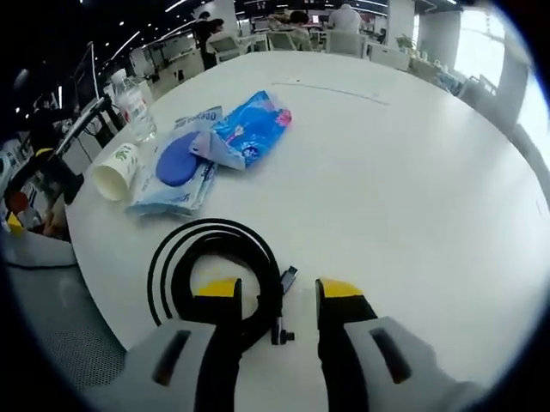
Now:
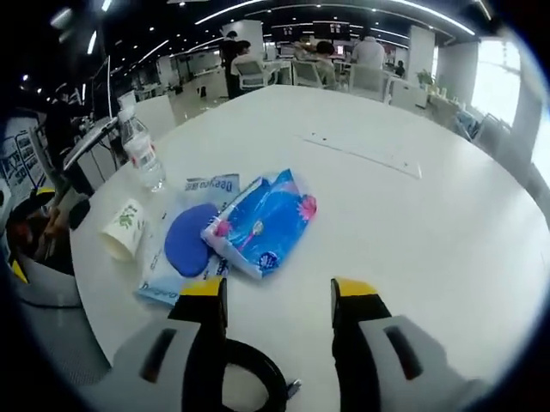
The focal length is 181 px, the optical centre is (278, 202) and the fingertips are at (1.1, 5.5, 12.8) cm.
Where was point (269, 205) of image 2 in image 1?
[247, 116]
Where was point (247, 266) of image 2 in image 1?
[232, 159]
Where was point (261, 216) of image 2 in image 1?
[241, 123]
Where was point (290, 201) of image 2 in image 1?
[267, 114]
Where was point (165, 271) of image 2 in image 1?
[156, 189]
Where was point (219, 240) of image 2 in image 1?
[205, 144]
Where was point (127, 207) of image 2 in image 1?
[122, 147]
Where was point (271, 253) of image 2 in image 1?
[252, 147]
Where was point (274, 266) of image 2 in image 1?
[256, 156]
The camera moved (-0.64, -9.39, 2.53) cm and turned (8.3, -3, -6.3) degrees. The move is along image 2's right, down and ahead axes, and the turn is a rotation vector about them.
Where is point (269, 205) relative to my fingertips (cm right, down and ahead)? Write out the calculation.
Match in image 1: (247, 116)
Lens distortion: too large to triangulate
Depth ≈ 22.2 cm
Right of the camera = (x - centre x) * depth / focal length = (269 - 278) * 22.2 / 181 = -1.1 cm
Down from the camera = (y - centre y) * depth / focal length = (205 - 202) * 22.2 / 181 = 0.4 cm
From the fingertips = (right, down, depth) - fingertips = (-1.1, 0.4, 22.2) - (1.1, 5.5, 12.8) = (-2.2, -5.1, 9.4) cm
If I closed now, would that point be between the fingertips? no
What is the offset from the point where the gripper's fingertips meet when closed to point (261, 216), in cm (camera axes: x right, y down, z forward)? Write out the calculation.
Match in image 1: (241, 123)
Lens distortion: too large to triangulate
Depth ≈ 21.2 cm
Right of the camera = (x - centre x) * depth / focal length = (261 - 278) * 21.2 / 181 = -2.0 cm
Down from the camera = (y - centre y) * depth / focal length = (216 - 202) * 21.2 / 181 = 1.6 cm
From the fingertips = (right, down, depth) - fingertips = (-2.0, 1.6, 21.2) - (1.1, 5.5, 12.8) = (-3.1, -3.9, 8.4) cm
If I closed now, would that point be between the fingertips? no
